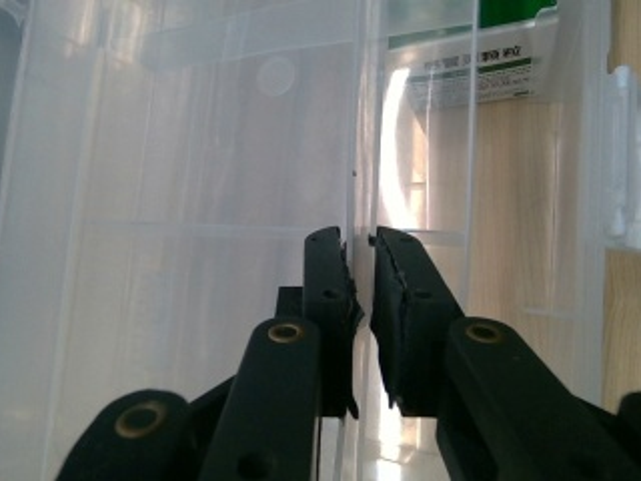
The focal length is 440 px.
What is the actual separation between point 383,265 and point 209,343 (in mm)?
140

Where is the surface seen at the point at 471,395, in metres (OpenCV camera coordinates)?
(0.022, 0.023, 0.065)

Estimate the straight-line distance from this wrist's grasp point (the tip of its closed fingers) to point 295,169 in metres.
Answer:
0.106

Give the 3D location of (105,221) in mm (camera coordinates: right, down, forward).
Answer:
(-126, -11, 251)

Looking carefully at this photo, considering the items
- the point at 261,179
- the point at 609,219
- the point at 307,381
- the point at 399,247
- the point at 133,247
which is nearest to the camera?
the point at 307,381

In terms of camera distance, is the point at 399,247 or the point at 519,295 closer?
the point at 399,247

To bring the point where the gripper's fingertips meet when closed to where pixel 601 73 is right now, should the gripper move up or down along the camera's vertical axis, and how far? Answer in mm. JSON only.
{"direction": "up", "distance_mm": 69}

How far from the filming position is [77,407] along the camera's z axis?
24.8 cm

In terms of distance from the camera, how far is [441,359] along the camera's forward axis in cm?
8.2

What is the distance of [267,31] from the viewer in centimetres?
22.0

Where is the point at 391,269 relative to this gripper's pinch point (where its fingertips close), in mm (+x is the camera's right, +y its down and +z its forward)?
(8, -1, -17)

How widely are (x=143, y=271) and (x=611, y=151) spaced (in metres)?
0.224

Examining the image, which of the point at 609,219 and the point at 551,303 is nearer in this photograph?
the point at 609,219

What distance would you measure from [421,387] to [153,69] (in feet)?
0.787

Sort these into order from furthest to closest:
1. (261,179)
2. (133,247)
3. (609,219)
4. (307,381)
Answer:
1. (133,247)
2. (261,179)
3. (609,219)
4. (307,381)

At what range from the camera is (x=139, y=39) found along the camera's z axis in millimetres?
254

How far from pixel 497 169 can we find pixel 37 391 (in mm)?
307

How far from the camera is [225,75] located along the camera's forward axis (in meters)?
0.229

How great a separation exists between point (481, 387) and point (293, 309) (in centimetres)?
4.4

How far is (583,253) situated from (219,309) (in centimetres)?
16.3

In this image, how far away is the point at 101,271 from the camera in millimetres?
249

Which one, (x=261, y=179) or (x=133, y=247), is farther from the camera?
(x=133, y=247)

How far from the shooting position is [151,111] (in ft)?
0.809

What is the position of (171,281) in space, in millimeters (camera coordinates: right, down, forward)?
(-80, 22, 232)

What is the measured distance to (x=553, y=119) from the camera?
252 millimetres

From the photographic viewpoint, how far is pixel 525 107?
25.9cm

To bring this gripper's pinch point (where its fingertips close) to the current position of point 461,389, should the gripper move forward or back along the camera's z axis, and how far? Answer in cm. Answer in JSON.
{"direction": "back", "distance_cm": 4.5}
